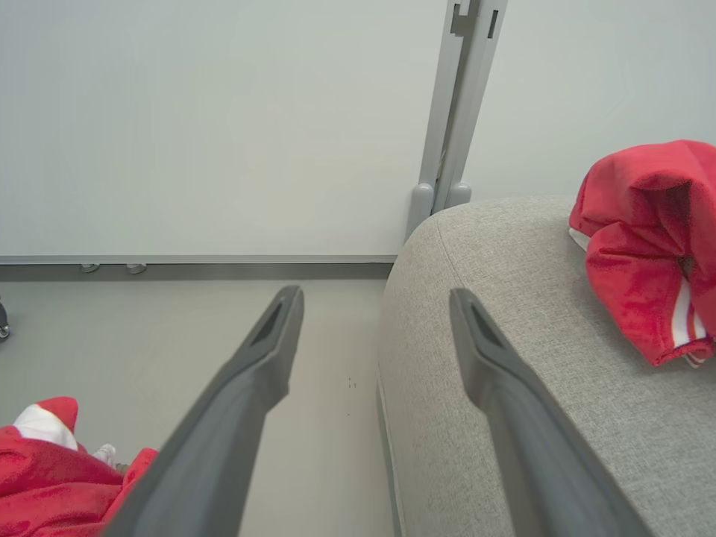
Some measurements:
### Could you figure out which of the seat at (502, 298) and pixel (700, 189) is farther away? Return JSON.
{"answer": "seat at (502, 298)"}

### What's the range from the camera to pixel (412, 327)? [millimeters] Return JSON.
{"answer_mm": 333}

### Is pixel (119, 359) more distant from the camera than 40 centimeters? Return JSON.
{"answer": true}

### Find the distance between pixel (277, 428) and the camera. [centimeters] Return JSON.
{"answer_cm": 52.8}

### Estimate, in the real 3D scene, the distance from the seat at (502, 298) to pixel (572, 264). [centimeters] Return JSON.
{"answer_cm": 6.6}

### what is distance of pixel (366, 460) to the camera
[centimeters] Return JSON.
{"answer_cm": 50.0}

